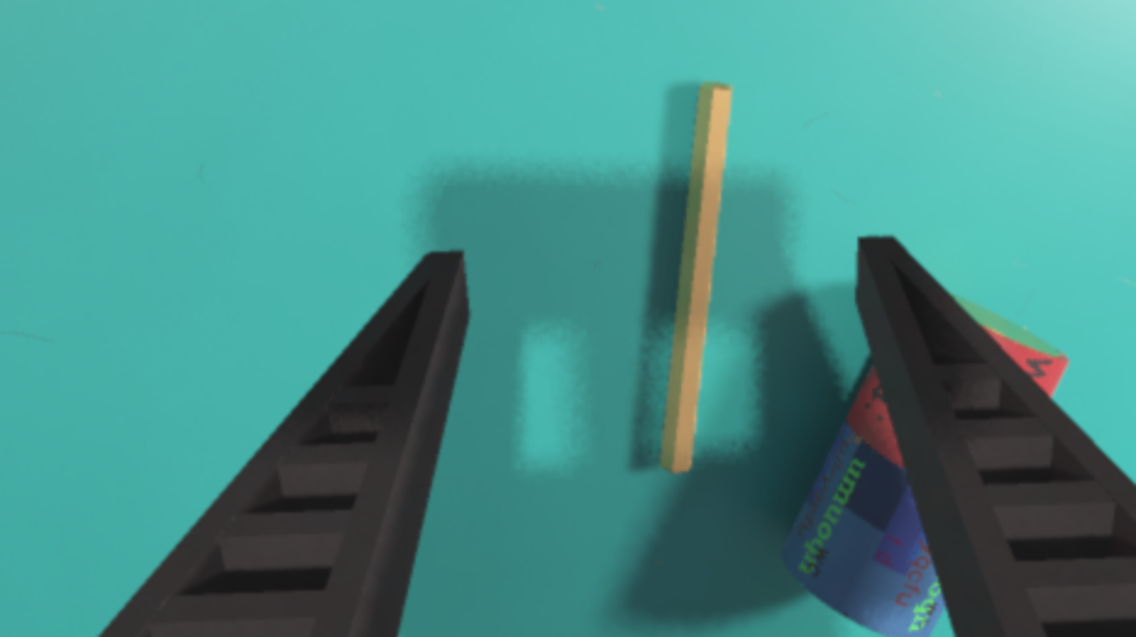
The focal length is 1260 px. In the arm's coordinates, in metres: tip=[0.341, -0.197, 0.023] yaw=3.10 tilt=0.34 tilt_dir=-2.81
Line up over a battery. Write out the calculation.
Battery: pixel (873, 508)
Spot straight below the gripper: (496, 102)
Error right in the picture ≈ 0.061 m
Error up in the picture ≈ -0.079 m
Picture right, in the arm's axes = (cos(yaw), sin(yaw)) = (cos(3.10), sin(3.10)) = (-0.999, 0.042)
Picture up, in the arm's axes = (-sin(yaw), cos(yaw)) = (-0.042, -0.999)
Move = error right * picture right + error up * picture up = 0.061 * (-0.999, 0.042) + (-0.079) * (-0.042, -0.999) = (-0.058, 0.081) m
New position = tip + move = (0.341, -0.197) + (-0.058, 0.081) = (0.283, -0.116) m
Length of the move = sqrt((-0.058)^2 + 0.081^2) = 0.100 m
Lined up to begin with (within 0.02 m)? 0.100 >= 0.02, so no
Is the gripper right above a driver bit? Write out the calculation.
Driver bit: pixel (695, 274)
Spot straight below the gripper: (496, 102)
Error right in the picture ≈ 0.034 m
Error up in the picture ≈ -0.035 m
Picture right, in the arm's axes = (cos(yaw), sin(yaw)) = (cos(3.10), sin(3.10)) = (-0.999, 0.042)
Picture up, in the arm's axes = (-sin(yaw), cos(yaw)) = (-0.042, -0.999)
Move = error right * picture right + error up * picture up = 0.034 * (-0.999, 0.042) + (-0.035) * (-0.042, -0.999) = (-0.032, 0.036) m
New position = tip + move = (0.341, -0.197) + (-0.032, 0.036) = (0.309, -0.161) m
Length of the move = sqrt((-0.032)^2 + 0.036^2) = 0.048 m
Lined up (within 0.02 m)? 0.048 >= 0.02, so no
